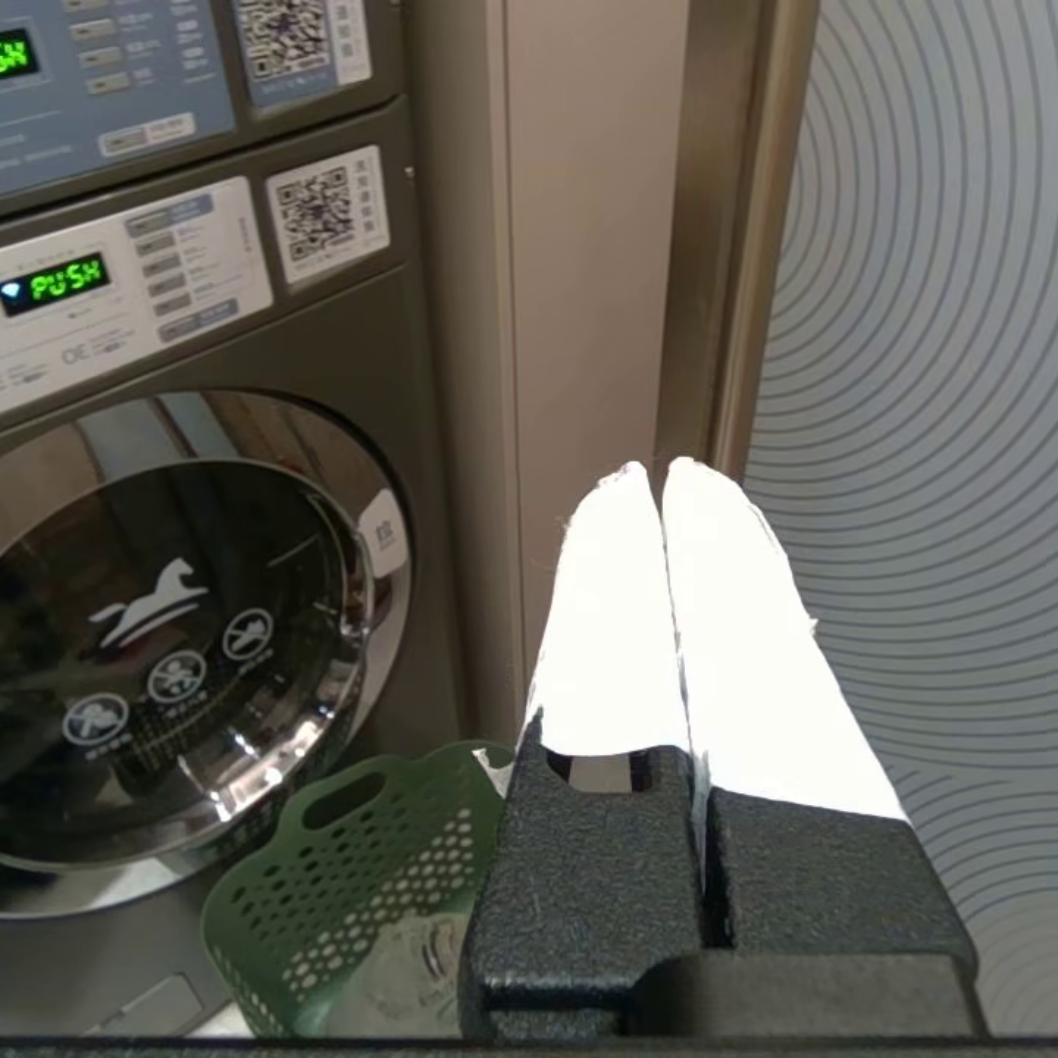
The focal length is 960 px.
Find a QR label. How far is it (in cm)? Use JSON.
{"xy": [331, 193], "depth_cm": 73.3}
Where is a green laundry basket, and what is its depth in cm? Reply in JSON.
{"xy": [371, 861], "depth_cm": 110.0}
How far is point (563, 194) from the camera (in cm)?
87.2
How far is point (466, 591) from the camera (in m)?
1.14
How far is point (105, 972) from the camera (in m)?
0.96
